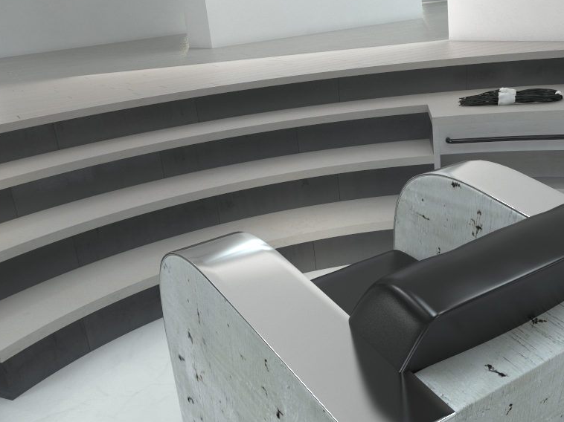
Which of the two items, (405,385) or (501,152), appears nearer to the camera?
(405,385)

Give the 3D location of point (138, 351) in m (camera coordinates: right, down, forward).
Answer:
(-0.49, 0.48, 2.27)

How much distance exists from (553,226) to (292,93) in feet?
8.73

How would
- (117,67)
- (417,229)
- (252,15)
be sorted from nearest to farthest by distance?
(417,229) → (117,67) → (252,15)

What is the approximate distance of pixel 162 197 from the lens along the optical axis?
9.29 feet

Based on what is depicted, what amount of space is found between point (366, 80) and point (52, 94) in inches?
74.9

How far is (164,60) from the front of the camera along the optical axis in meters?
5.78

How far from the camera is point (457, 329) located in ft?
3.06

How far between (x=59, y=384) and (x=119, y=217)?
0.79 meters

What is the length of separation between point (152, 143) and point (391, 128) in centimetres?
118

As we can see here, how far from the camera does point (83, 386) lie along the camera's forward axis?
2.10 meters

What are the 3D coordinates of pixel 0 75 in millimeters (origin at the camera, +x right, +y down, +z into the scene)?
(-2671, -1288, 6345)

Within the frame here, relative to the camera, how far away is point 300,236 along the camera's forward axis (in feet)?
8.86

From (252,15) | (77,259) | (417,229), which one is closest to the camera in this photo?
(417,229)

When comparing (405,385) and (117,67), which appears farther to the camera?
(117,67)

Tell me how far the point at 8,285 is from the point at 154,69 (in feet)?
9.46

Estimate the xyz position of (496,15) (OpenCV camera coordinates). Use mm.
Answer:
(1333, -1217, 4075)

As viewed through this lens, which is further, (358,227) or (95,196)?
(95,196)

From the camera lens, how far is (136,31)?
37.1 ft

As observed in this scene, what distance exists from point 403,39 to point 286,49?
972 millimetres

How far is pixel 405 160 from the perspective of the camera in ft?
9.84

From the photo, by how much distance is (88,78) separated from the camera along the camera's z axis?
4889 mm

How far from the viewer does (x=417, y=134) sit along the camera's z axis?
3.30 m
